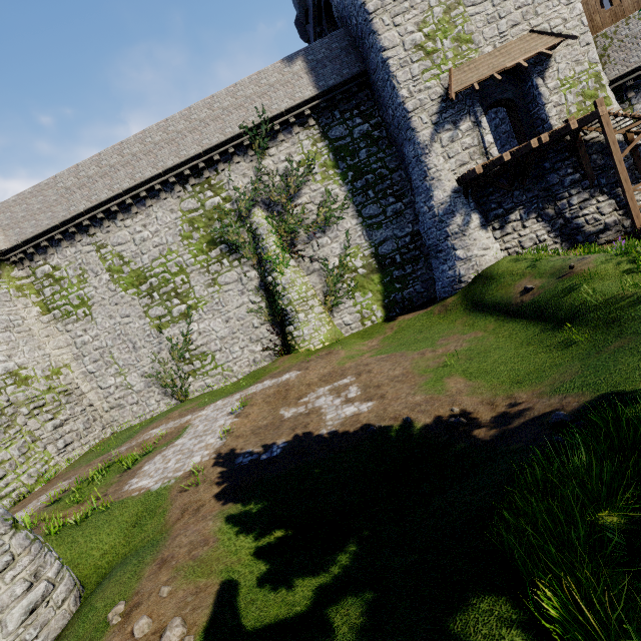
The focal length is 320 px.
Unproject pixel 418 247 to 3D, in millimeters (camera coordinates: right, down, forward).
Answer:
(6122, -4552, 20094)

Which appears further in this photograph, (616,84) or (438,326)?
(616,84)

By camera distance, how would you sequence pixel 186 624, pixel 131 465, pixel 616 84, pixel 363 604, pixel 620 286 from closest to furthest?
1. pixel 363 604
2. pixel 186 624
3. pixel 620 286
4. pixel 131 465
5. pixel 616 84

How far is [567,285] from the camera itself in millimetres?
10758

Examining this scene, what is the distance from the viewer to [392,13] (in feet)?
51.6

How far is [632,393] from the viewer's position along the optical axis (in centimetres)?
529

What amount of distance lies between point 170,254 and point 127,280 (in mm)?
3280

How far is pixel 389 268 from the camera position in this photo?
66.5 feet

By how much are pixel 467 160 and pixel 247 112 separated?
12.6 meters

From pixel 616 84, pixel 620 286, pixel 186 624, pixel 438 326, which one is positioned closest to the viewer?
pixel 186 624

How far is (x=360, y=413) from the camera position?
1020 centimetres

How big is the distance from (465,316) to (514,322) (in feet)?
10.8

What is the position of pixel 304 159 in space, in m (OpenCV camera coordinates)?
(-0.94, -9.75, 19.44)

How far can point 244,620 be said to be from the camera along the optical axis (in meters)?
4.84

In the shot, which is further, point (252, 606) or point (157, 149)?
point (157, 149)

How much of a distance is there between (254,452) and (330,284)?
1211cm

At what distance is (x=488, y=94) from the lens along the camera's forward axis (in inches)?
666

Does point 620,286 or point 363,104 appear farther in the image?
point 363,104

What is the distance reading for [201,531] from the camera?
7.13m

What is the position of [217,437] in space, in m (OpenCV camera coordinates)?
(-3.94, 4.48, 12.30)

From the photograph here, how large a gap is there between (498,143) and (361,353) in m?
18.6

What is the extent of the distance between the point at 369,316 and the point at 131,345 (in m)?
15.6

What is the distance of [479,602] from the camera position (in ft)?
11.0
